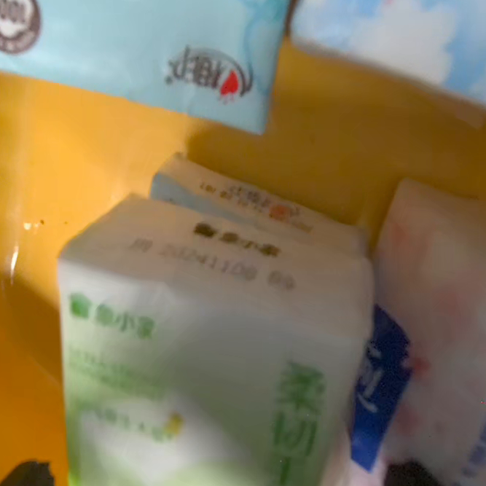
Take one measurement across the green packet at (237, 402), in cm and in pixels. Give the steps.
Physical size ≈ 5.2 cm
Edges: (62, 351), (341, 433)
Apparent size = sqrt((341 - 62)^2 + (433 - 351)^2) = 291 px
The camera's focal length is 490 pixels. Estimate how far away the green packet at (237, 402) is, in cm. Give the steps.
Depth = focal length * physical size / apparent size = 490 * 5.2 / 291 = 8.8 cm
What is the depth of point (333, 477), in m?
0.099
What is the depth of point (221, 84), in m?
0.079
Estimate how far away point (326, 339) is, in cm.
7.9
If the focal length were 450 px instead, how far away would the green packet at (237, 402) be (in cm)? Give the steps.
Depth = focal length * physical size / apparent size = 450 * 5.2 / 291 = 8.0 cm
